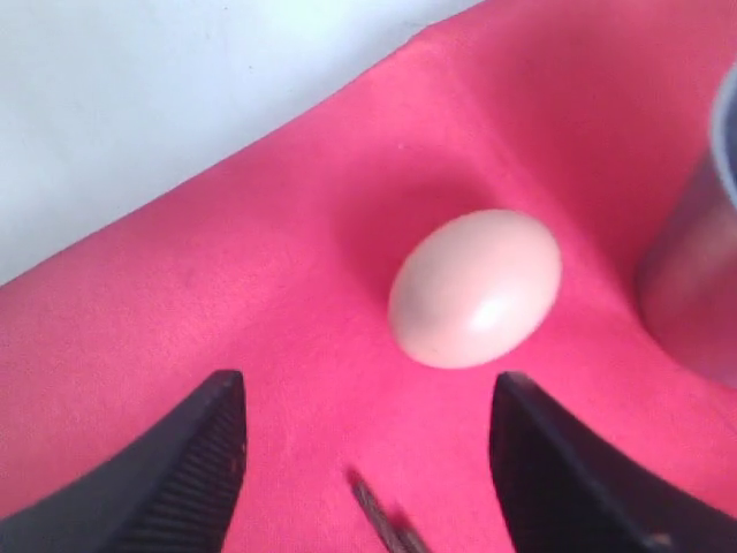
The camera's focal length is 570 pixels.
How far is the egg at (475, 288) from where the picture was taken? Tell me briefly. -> Looking through the camera, the egg at (475, 288) is about 165 millimeters away.
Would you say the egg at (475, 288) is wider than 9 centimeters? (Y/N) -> N
